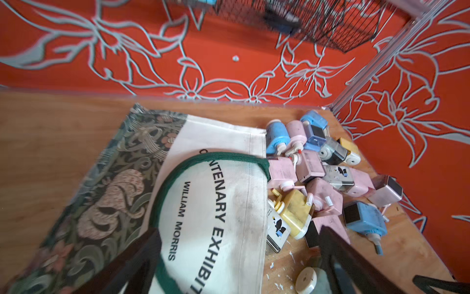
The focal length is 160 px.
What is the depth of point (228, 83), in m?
0.536
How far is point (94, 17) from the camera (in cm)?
32.5
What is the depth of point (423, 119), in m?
0.552
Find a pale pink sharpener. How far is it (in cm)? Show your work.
Location: (281, 166)
Edge pixels: (281, 157), (282, 183)
Size in pixels = √((282 − 281)² + (183 − 157)²) = 26 px
Physical size ≈ 6.5 cm
Distance from the camera = focal length × physical size ÷ size in pixels = 160 × 6.5 ÷ 26 = 40.0 cm
